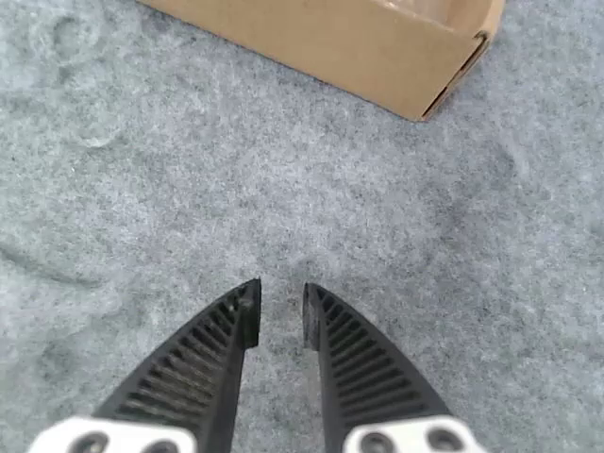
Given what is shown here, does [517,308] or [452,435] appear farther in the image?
[517,308]

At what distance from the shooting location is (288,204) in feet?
0.537

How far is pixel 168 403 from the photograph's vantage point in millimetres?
83

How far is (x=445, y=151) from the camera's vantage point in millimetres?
179

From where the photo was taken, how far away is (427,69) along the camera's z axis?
0.155 m

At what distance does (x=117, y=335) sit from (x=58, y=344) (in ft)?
0.060

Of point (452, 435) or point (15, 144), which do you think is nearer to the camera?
point (452, 435)

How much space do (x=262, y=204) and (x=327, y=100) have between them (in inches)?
2.11

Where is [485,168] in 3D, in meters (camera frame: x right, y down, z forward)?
(0.074, -0.025, 0.179)

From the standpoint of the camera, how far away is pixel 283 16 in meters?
0.155

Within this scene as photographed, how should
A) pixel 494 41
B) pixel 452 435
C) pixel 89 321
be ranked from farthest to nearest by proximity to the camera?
pixel 494 41 > pixel 89 321 > pixel 452 435

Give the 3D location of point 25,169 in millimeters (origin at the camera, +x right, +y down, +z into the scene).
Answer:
(-103, -21, 154)

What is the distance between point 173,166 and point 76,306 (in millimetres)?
59

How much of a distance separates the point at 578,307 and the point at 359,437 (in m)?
0.134

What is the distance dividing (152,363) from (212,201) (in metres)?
0.079

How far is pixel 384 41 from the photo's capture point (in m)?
0.150

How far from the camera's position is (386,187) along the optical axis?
0.171m

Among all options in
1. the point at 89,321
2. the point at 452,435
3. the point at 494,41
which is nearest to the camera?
the point at 452,435

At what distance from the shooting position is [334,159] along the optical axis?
17.1 cm

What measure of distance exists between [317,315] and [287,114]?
0.089 metres

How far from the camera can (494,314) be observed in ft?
0.534

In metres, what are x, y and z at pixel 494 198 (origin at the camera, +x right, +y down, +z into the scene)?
(0.076, -0.012, 0.176)

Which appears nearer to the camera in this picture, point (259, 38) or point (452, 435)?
point (452, 435)
